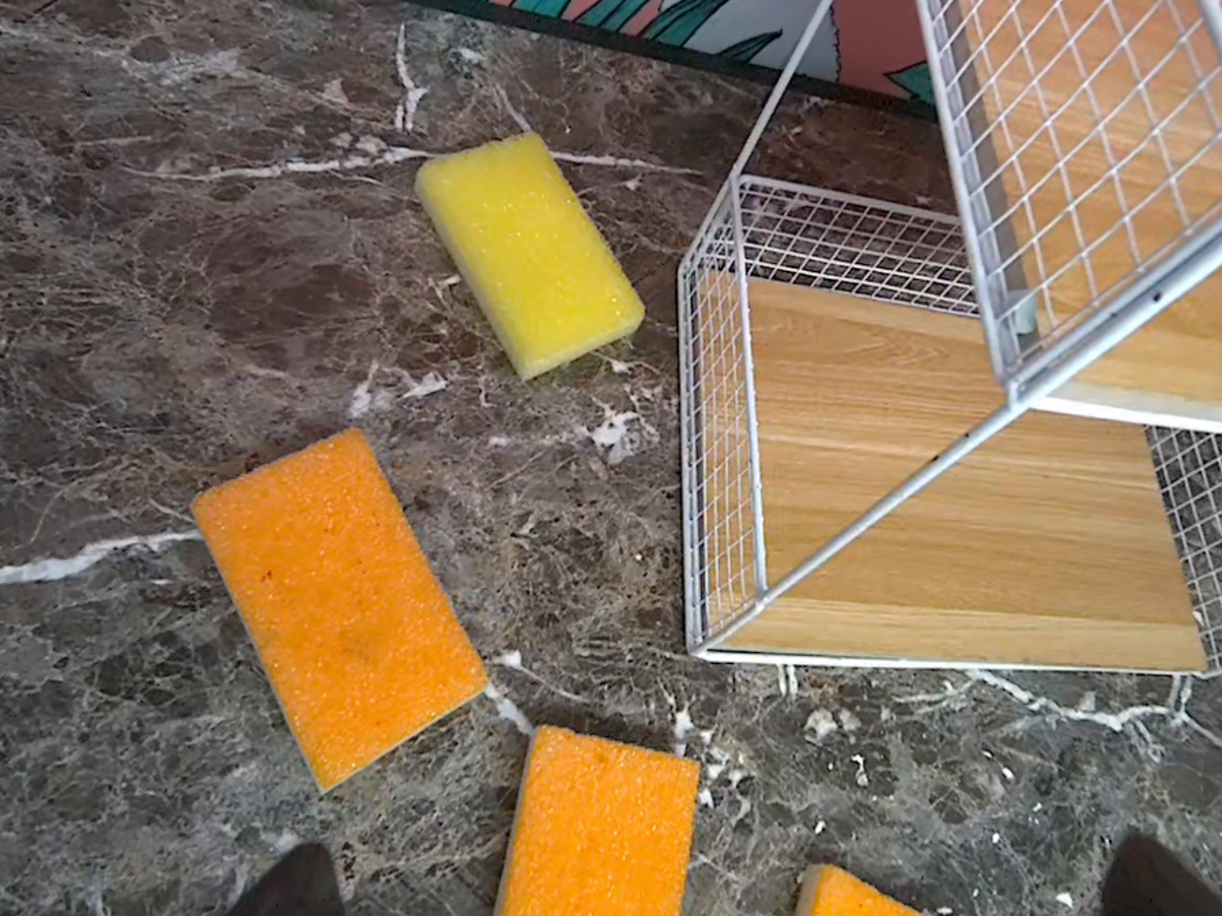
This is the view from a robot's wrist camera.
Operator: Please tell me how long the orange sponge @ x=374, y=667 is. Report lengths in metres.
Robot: 0.116 metres.
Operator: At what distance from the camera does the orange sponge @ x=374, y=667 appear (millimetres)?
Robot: 352 millimetres.
